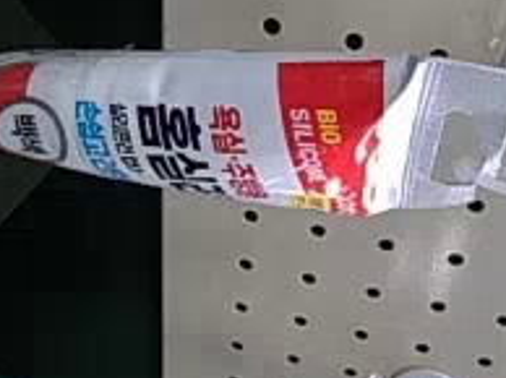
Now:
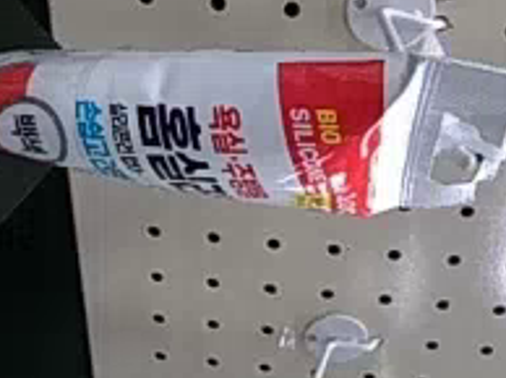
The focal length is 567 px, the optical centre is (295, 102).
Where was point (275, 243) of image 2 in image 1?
[374, 292]
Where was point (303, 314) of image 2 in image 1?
[393, 363]
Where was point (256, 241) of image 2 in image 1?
[354, 287]
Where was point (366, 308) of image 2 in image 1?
[462, 368]
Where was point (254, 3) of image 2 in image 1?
[395, 46]
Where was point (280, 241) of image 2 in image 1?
[380, 290]
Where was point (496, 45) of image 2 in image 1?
out of view
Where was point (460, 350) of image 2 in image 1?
out of view
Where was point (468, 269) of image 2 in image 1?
out of view
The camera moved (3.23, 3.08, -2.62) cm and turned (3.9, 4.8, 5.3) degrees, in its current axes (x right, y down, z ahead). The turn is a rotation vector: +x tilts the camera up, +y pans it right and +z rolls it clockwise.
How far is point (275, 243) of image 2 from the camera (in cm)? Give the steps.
In image 1: (374, 292)
Lens distortion: small
With the camera's turn undone = (374, 292) rotated by (-3.9, -4.8, -5.3) degrees = (347, 328)
Disparity in y = 328 − 243 = 85 px
Pixels from centre = 328 − 102 = 226 px
Depth = (focal length × move down − pixels from centre × move ahead) ÷ disparity = (567 × 3.08 − 226 × (-2.62)) ÷ 85 = (1746.36 − (-592.12)) ÷ 85 = 2338.48 ÷ 85 = 27.5 cm
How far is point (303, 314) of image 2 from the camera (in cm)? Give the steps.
In image 1: (393, 363)
Lens distortion: small
With the camera's turn undone = (393, 363) rotated by (-3.9, -4.8, -5.3) degrees = (373, 399)
Disparity in y = 399 − 314 = 85 px
Pixels from centre = 399 − 102 = 297 px
Depth = (focal length × move down − pixels from centre × move ahead) ÷ disparity = (567 × 3.08 − 297 × (-2.62)) ÷ 85 = (1746.36 − (-778.14)) ÷ 85 = 2524.5 ÷ 85 = 29.7 cm
